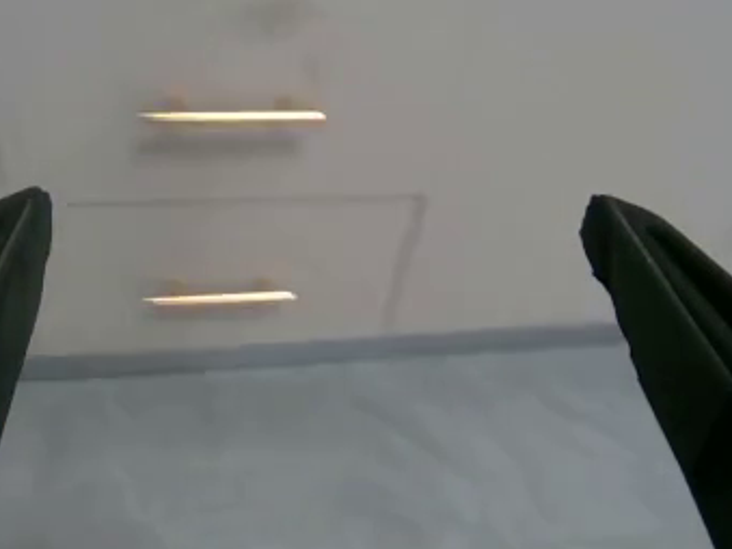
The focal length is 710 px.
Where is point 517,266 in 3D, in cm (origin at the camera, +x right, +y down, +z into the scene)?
(18.4, -1.1, 90.7)

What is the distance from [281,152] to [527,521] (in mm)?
505

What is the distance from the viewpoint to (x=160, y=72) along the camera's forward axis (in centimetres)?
57.6

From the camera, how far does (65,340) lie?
0.78m

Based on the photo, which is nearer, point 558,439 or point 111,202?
point 111,202

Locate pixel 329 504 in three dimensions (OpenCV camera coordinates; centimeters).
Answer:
(-4.3, 25.6, 80.5)

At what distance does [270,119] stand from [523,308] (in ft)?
1.60

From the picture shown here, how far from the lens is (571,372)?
3.284 feet

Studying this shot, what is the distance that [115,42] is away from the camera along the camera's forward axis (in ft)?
1.79

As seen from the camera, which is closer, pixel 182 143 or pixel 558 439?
pixel 182 143

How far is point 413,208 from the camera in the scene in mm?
783

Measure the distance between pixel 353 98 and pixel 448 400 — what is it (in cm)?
43.8

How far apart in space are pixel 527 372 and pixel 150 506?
0.52 m

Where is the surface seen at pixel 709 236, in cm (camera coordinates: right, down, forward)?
(43.4, -5.0, 96.4)

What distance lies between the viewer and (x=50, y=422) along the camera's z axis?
0.78m

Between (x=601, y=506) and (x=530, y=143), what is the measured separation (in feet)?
1.43

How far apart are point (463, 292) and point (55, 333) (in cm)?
49.5

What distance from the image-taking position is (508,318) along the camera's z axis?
0.99 metres

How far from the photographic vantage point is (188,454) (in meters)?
0.80

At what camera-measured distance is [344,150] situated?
2.279 feet
